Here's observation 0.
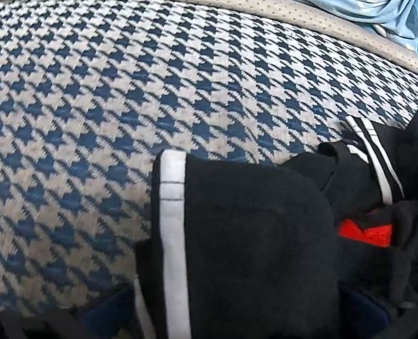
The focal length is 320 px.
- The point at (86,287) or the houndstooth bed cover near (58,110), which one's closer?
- the point at (86,287)
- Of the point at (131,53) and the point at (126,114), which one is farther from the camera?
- the point at (131,53)
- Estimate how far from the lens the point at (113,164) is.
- 19.5 cm
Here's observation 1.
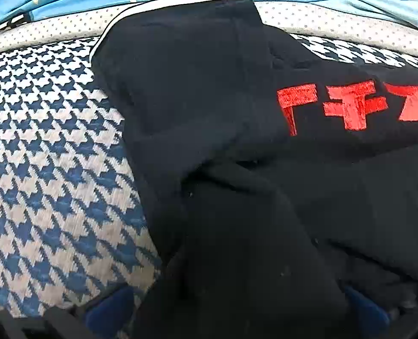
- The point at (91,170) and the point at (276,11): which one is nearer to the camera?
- the point at (91,170)
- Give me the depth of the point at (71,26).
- 32.0 cm
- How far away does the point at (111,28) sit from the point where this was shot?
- 21.7 cm
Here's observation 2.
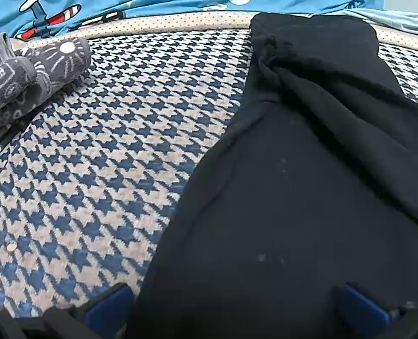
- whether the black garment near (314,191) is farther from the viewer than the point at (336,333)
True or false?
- true
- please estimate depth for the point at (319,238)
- 17.1 cm
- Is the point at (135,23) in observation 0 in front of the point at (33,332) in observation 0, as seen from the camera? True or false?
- false
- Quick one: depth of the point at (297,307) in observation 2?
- 14.2 cm
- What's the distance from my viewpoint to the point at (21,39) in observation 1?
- 32.8 cm
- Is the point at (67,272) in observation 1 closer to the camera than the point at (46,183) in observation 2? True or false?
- true
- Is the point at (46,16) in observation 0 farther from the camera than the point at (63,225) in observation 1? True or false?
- true
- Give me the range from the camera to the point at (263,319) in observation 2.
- 14.0 cm
